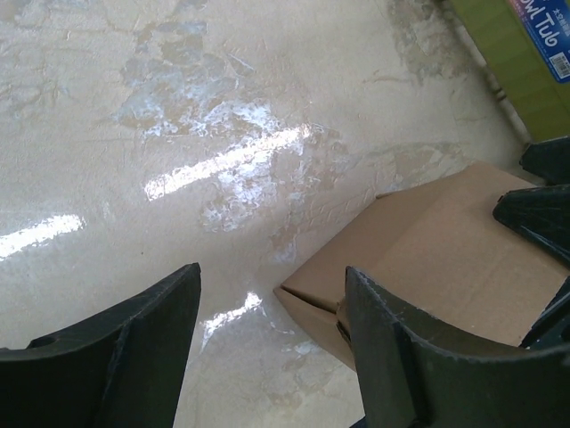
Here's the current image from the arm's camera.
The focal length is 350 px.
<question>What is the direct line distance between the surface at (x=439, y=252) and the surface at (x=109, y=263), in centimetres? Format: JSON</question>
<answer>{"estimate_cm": 18.6}</answer>
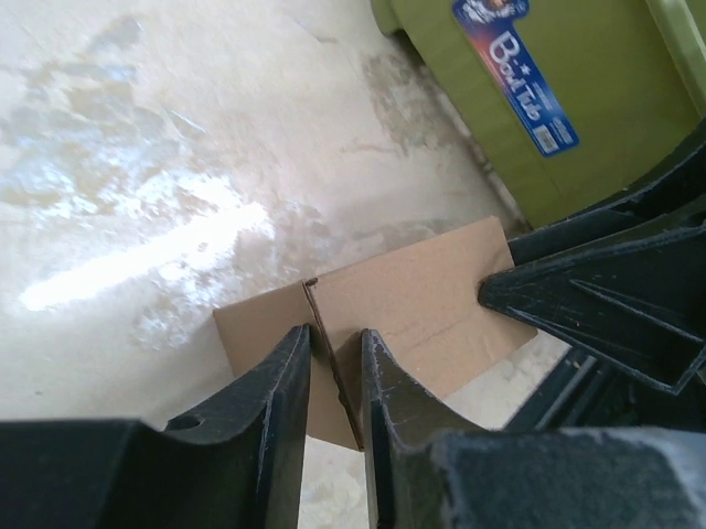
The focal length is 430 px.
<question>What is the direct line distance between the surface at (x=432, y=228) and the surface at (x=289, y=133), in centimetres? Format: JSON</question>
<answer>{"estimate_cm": 12.4}</answer>
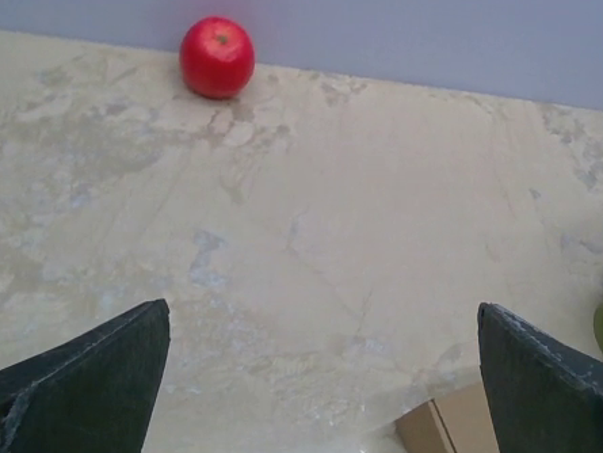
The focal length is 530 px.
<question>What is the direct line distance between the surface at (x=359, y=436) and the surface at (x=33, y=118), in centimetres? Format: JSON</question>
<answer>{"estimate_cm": 39.5}</answer>
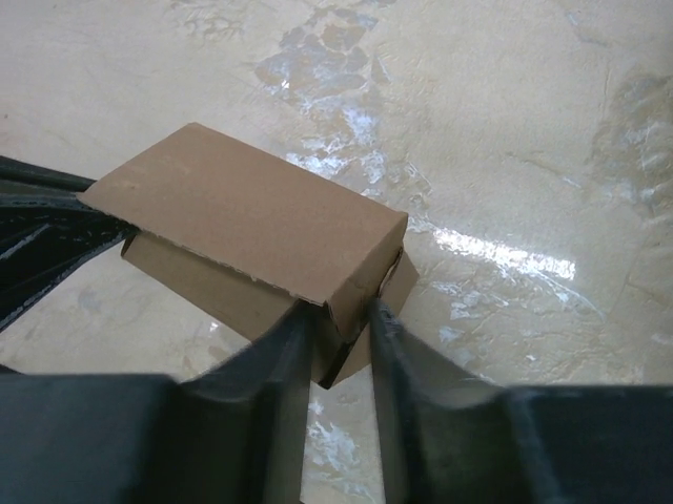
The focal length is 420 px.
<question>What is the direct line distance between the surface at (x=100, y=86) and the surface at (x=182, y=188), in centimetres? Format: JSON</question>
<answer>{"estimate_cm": 25.3}</answer>
